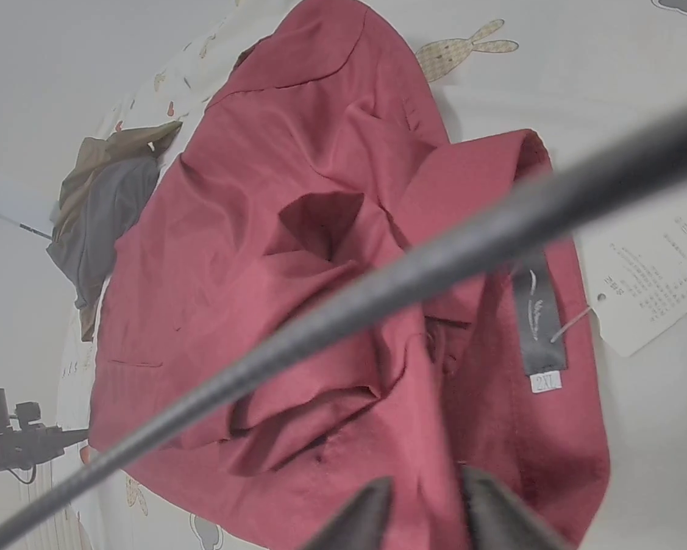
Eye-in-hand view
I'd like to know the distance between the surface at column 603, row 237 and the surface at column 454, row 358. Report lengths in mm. roughly 83 mm
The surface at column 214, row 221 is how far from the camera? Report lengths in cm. roughly 28.3 cm
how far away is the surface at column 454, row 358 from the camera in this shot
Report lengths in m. roughly 0.103 m
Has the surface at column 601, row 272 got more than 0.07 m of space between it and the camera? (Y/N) Y
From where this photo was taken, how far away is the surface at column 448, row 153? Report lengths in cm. roughly 13.8 cm
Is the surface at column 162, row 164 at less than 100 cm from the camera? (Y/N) Y
